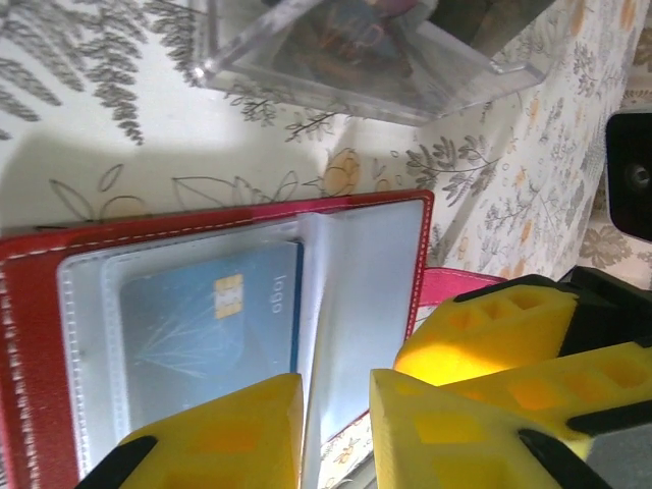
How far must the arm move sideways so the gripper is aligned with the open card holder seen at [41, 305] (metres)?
0.06 m left

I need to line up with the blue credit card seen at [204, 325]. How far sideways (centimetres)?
3 cm left

